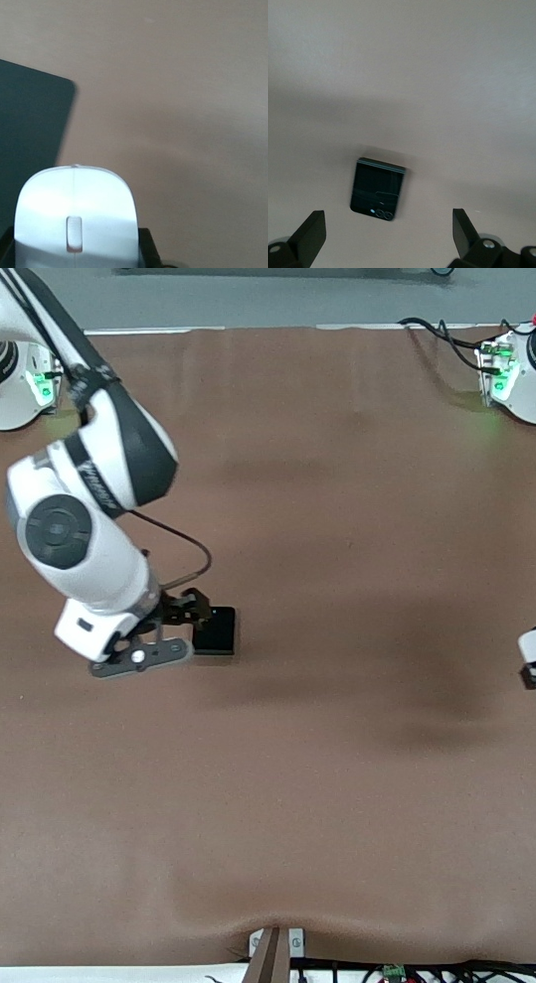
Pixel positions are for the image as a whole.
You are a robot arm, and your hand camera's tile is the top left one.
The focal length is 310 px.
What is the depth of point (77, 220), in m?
0.143
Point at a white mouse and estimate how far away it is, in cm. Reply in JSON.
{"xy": [76, 228], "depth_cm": 14.3}
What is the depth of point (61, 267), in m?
0.144
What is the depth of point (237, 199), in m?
0.311
